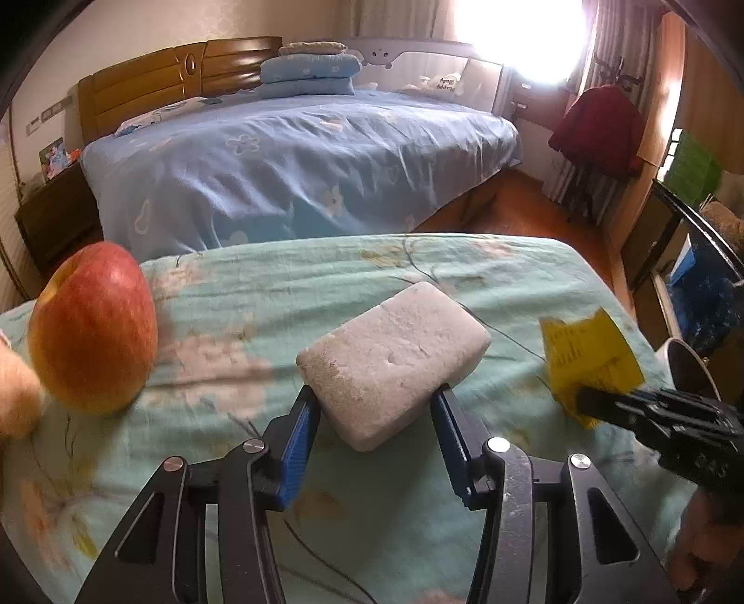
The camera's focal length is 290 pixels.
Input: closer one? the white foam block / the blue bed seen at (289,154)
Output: white foam block
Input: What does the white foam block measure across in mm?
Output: 40
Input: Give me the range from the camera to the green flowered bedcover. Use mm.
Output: 156
